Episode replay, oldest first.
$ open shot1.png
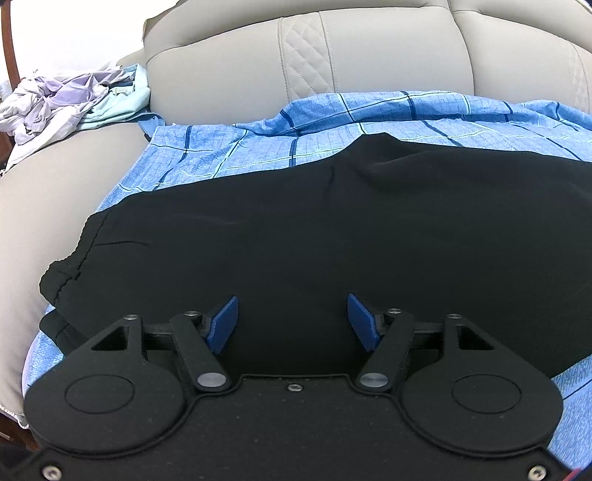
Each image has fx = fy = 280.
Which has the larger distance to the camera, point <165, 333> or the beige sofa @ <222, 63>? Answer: beige sofa @ <222, 63>
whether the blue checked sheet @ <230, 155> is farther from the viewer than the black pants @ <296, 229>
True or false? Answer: true
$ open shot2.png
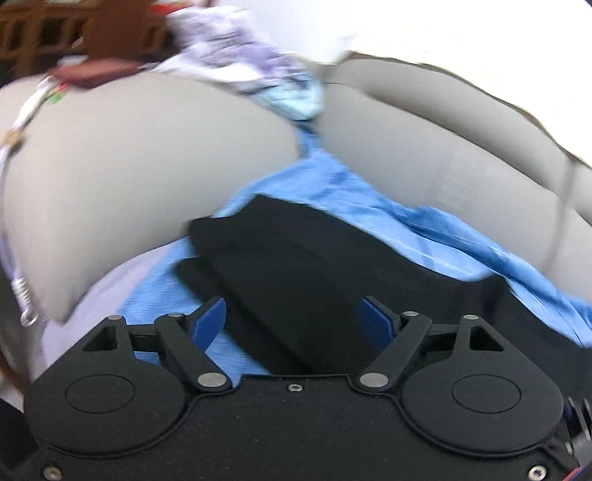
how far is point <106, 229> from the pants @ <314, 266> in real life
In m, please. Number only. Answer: 0.210
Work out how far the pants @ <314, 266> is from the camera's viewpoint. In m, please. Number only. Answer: 0.279
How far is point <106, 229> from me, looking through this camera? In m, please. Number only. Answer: 0.215
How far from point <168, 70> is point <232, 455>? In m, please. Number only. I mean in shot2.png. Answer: 0.571
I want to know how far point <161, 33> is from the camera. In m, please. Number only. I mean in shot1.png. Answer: 0.449
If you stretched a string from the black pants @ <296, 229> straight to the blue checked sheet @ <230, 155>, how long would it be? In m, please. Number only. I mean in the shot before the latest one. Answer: 0.259
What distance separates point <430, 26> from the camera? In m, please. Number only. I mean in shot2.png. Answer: 0.534
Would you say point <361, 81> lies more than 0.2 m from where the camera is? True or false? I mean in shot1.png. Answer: true
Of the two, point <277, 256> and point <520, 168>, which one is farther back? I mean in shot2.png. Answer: point <520, 168>
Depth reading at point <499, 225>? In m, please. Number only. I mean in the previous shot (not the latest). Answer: 0.166
